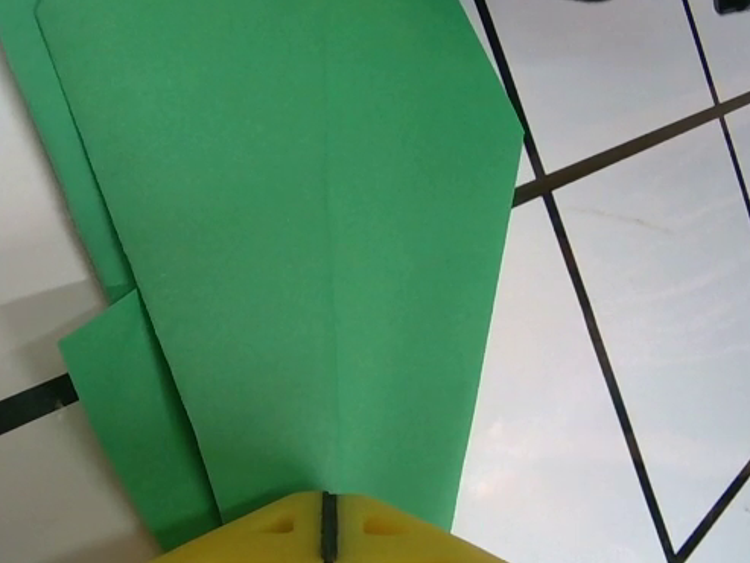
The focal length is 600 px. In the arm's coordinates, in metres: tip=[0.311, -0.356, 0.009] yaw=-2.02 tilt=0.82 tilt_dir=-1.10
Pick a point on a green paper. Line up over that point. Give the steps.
Green paper: pixel (120, 376)
Where the gripper would land: (314, 522)
Error right in the image ~ -0.032 m
Error up in the image ~ 0.022 m
Image right, in the arm's axes = (cos(yaw), sin(yaw)) = (cos(-2.02), sin(-2.02)) = (-0.434, -0.901)
Image up, in the arm's axes = (-sin(yaw), cos(yaw)) = (0.901, -0.434)
Move = error right * image right + error up * image up = -0.032 * (-0.434, -0.901) + 0.022 * (0.901, -0.434) = (0.034, 0.019) m
Goal = tip + move = (0.311, -0.356) + (0.034, 0.019) = (0.345, -0.337) m
Length of the move = sqrt(0.034**2 + 0.019**2) = 0.039 m
Already lined up (within 0.02 m)? 0.039 >= 0.02, so no
